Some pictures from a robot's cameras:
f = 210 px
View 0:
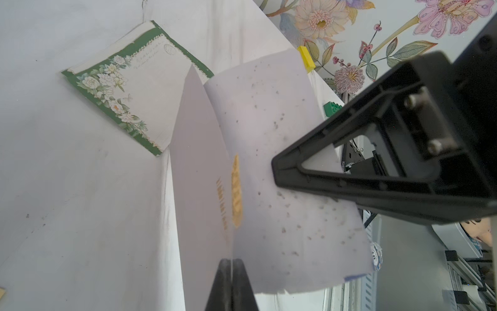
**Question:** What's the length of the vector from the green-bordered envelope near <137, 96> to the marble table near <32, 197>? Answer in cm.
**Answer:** 14.7

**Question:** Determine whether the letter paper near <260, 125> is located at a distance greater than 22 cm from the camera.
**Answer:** No

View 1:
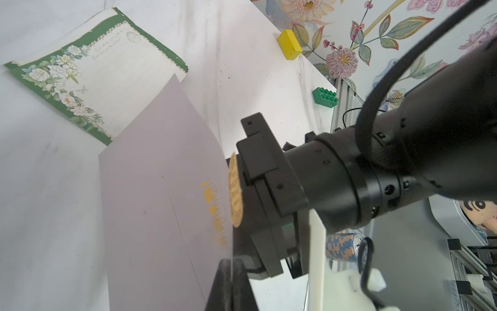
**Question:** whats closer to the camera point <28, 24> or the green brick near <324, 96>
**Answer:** point <28, 24>

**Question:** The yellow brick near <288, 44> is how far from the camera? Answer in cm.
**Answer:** 51.3

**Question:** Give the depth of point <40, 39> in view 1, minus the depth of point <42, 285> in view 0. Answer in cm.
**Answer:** 6.9

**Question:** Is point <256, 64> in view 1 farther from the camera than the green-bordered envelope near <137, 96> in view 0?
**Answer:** Yes

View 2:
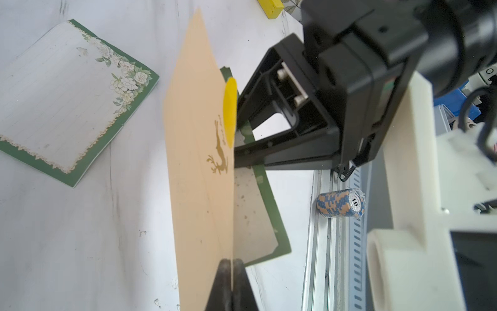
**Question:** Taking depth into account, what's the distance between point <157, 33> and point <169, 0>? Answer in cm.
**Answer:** 8.0

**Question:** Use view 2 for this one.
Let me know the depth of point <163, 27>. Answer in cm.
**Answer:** 32.7

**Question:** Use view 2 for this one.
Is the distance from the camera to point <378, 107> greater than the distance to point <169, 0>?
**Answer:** No

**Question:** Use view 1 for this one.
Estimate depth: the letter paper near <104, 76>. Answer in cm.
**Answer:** 25.5

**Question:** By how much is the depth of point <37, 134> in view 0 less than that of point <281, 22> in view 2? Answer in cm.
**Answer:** 32.1

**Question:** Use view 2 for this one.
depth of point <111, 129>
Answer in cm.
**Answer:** 24.1

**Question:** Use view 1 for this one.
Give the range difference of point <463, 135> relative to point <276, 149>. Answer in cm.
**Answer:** -3.3

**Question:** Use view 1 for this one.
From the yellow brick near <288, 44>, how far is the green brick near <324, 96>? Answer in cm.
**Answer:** 14.5

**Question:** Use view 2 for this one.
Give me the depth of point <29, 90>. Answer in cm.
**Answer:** 21.0

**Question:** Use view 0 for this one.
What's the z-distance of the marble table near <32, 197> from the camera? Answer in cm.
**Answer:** 17.3

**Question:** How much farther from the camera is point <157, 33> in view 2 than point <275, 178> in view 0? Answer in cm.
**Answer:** 21.3

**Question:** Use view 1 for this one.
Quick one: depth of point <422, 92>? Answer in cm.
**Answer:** 10.6

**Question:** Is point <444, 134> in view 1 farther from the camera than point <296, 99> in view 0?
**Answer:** No

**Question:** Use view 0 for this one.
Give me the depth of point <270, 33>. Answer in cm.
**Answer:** 53.8

